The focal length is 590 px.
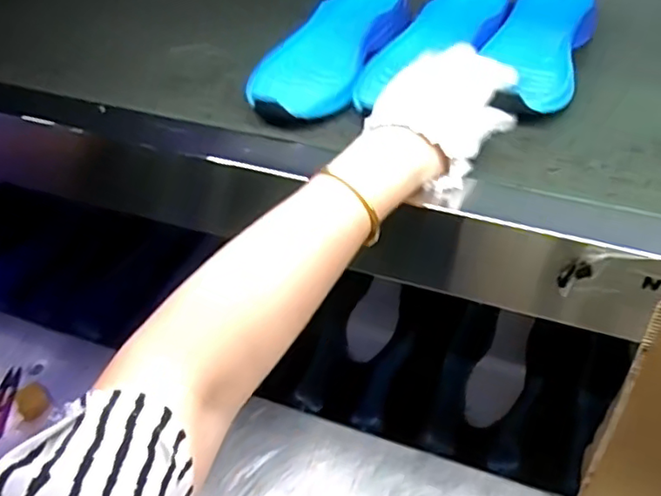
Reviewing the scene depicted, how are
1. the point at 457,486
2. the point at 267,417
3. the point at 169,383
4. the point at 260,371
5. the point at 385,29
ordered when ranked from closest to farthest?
the point at 169,383
the point at 260,371
the point at 385,29
the point at 457,486
the point at 267,417

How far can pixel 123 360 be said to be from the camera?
321 millimetres

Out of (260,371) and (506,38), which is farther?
(506,38)

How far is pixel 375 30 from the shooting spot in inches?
22.37

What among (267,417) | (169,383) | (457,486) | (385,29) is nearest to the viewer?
(169,383)

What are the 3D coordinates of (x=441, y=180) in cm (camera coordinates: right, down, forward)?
(8.2, -5.0, 43.0)

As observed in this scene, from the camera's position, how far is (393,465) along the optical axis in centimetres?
73.2

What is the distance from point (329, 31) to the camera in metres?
0.581

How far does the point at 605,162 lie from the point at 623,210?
50mm

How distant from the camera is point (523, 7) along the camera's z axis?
21.75 inches

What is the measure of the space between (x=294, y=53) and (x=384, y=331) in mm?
458

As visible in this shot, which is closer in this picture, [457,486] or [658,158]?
[658,158]

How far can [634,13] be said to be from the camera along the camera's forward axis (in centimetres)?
58.6

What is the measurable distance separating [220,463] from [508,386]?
1.289 feet

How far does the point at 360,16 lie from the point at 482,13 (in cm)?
11.7

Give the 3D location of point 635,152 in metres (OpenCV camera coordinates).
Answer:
(0.240, -0.075, 0.444)

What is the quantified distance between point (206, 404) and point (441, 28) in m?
0.411

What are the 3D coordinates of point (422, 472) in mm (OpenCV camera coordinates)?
(115, 277, 723)

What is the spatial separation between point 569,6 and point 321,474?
23.41 inches

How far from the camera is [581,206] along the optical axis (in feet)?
1.370

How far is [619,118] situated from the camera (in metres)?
0.473

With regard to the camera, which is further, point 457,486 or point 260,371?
point 457,486

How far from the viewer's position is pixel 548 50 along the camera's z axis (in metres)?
0.521
